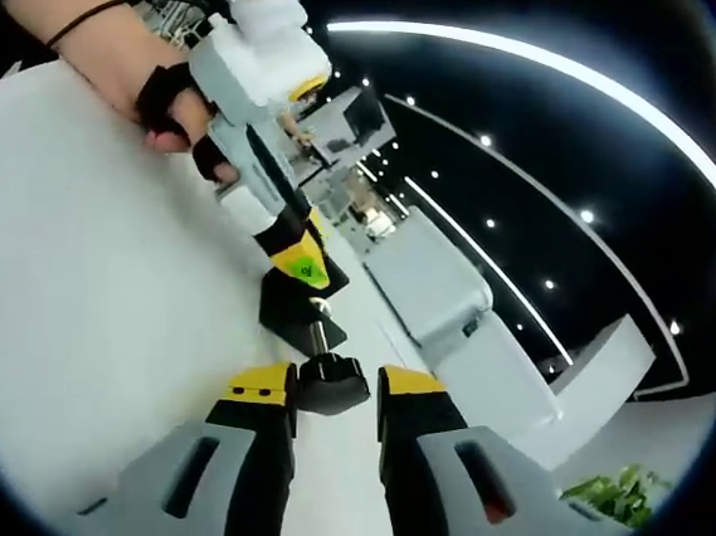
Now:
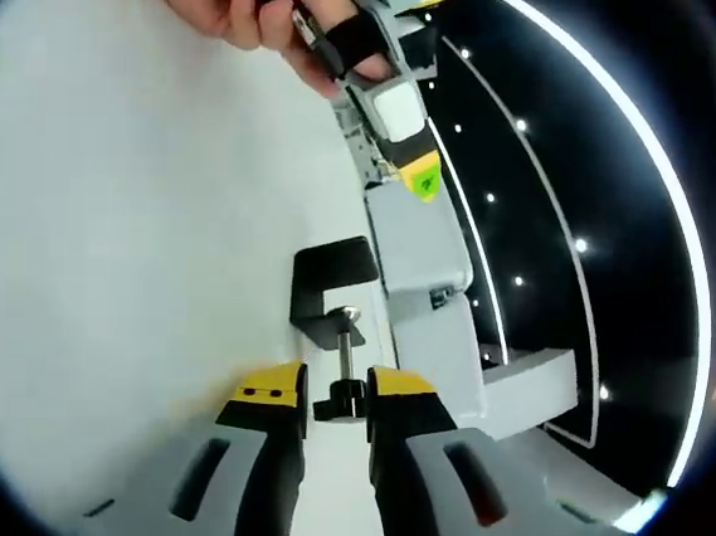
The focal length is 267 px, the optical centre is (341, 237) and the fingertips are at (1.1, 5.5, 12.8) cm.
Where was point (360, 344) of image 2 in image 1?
[343, 338]
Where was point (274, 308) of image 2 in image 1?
[245, 319]
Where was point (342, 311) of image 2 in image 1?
[309, 303]
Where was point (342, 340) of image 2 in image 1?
[315, 328]
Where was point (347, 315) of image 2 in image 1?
[316, 306]
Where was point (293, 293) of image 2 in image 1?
[262, 307]
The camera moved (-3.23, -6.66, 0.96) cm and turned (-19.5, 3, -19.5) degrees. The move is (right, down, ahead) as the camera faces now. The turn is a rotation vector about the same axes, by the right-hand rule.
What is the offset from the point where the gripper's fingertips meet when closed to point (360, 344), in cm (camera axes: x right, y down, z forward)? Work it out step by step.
Match in image 1: (343, 338)
Lens distortion: small
Without the rotation = (343, 338) rotated by (19.5, -3, 19.5) degrees = (312, 237)
Disparity in y = 237 - 344 = -107 px
Pixels from centre = 237 - 237 = 0 px
Depth = (focal length * move down - pixels from centre * move ahead) / disparity = (267 * (-6.66) - 0 * 0.96) / (-107) = (-1778.22 - 0) / (-107) = -1778.22 / (-107) = 16.6 cm
Right of the camera: about 1.3 cm
Down from the camera: about 7.1 cm
From the fingertips = (right, down, depth) - fingertips = (1.3, 7.1, 16.6) - (1.1, 5.5, 12.8) = (0.2, 1.6, 3.8) cm
If I closed now, would that point be between the fingertips? no
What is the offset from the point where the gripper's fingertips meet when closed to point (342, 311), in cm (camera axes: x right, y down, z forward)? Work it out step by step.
Match in image 1: (309, 303)
Lens distortion: small
Without the rotation = (309, 303) rotated by (19.5, -3, 19.5) degrees = (291, 196)
Disparity in y = 196 - 311 = -115 px
Pixels from centre = 196 - 237 = -41 px
Depth = (focal length * move down - pixels from centre * move ahead) / disparity = (267 * (-6.66) - (-41) * 0.96) / (-115) = (-1778.22 - (-39.36)) / (-115) = -1738.86 / (-115) = 15.1 cm
Right of the camera = (x - centre x) * depth / focal length = (342 - 341) * 15.1 / 267 = 0.1 cm
Down from the camera = (y - centre y) * depth / focal length = (311 - 237) * 15.1 / 267 = 4.2 cm
From the fingertips = (right, down, depth) - fingertips = (0.1, 4.2, 15.1) - (1.1, 5.5, 12.8) = (-1.0, -1.3, 2.3) cm
If I closed now, would that point be between the fingertips? no
